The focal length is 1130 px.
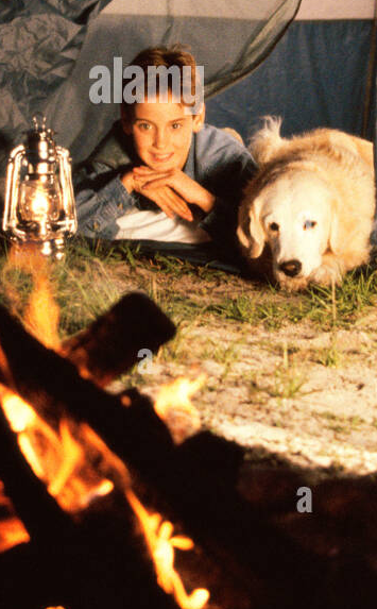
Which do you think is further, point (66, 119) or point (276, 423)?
point (66, 119)

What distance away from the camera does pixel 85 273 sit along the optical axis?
471cm

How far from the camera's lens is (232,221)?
17.0 ft

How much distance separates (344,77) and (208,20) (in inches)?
41.5

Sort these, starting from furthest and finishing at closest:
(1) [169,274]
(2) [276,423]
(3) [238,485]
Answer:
(1) [169,274] → (2) [276,423] → (3) [238,485]

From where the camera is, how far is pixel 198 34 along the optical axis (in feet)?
19.2

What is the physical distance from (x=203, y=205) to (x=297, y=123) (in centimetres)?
174

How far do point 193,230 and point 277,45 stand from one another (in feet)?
5.79

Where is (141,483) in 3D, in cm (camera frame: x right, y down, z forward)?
(-8, 31, 208)

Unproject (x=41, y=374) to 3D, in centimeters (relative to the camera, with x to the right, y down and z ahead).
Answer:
(-27, 13, 214)

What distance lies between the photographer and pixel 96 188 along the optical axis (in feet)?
17.2

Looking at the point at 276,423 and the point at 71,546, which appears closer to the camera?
the point at 71,546

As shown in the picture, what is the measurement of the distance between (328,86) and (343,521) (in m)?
4.57

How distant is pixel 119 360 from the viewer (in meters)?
2.48

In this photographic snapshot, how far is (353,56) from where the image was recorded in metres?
6.47

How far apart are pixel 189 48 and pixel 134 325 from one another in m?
3.67

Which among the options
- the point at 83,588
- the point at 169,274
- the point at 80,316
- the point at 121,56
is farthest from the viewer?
the point at 121,56

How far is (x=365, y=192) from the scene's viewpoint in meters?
4.98

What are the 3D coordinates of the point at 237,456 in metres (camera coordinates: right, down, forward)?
(0.10, 0.30, 2.33)

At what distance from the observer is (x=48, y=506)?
1.99 meters

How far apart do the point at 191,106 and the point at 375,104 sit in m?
0.85

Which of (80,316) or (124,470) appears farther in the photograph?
(80,316)

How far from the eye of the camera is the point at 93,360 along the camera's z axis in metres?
2.49
